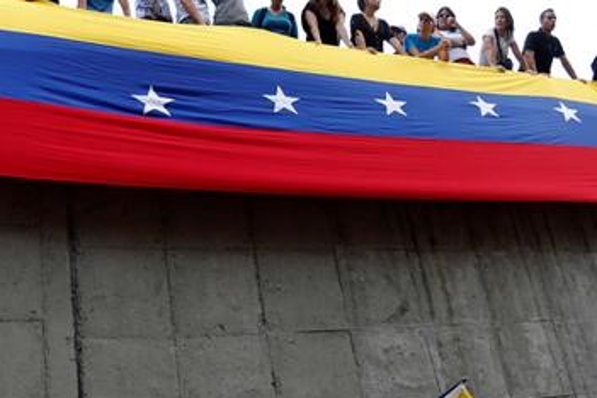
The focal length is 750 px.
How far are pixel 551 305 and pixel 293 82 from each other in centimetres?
293

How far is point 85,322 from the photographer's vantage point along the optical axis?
15.5 feet

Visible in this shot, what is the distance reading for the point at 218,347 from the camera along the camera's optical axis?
4998mm

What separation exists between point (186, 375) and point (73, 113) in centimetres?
183

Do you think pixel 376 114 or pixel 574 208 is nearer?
pixel 376 114

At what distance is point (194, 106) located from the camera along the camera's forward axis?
209 inches

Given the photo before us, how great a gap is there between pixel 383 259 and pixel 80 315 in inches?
93.7

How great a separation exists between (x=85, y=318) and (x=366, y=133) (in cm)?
252

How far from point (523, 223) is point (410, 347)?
1.84 metres

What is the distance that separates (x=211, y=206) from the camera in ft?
18.0

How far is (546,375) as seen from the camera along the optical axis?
599cm

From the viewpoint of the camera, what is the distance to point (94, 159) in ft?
15.8

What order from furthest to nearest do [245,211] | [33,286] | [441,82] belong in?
1. [441,82]
2. [245,211]
3. [33,286]

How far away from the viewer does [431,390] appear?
5.51 meters

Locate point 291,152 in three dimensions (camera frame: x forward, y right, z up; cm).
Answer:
(548, -5, 34)

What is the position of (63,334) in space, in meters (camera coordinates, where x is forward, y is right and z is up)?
(4.63, -1.45, -0.84)

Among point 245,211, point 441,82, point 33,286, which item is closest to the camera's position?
point 33,286

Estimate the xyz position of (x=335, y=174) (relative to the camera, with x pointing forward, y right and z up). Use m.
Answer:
(5.55, 0.28, 0.18)

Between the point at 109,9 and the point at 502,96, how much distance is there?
3.71 meters

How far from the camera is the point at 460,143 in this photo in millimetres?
6234

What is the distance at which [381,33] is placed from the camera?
8.66 metres

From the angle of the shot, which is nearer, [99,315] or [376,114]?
[99,315]
